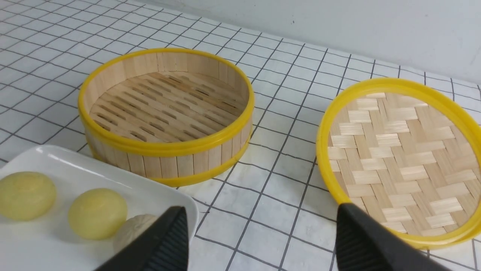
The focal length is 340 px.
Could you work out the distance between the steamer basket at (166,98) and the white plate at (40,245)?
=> 246 mm
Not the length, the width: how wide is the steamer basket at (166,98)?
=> 209 mm
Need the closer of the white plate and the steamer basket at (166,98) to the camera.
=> the white plate
